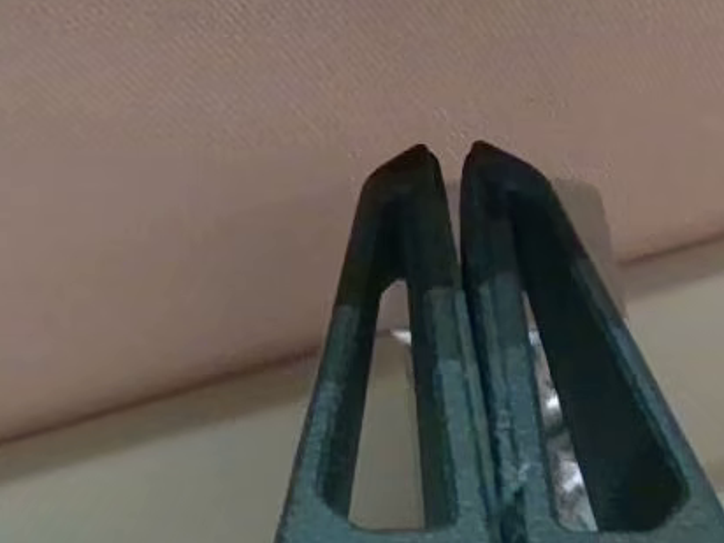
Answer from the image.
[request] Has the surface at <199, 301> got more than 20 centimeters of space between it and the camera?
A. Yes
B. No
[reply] A
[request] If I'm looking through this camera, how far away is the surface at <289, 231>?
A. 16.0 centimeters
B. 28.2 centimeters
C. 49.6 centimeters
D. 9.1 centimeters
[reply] B
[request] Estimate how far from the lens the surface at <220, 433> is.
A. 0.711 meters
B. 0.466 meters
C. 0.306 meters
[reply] C
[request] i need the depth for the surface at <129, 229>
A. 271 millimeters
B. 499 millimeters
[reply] A
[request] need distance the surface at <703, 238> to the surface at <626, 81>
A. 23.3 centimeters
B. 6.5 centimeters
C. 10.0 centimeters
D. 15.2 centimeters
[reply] B
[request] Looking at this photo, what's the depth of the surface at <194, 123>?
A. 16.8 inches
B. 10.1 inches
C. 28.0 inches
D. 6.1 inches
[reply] B
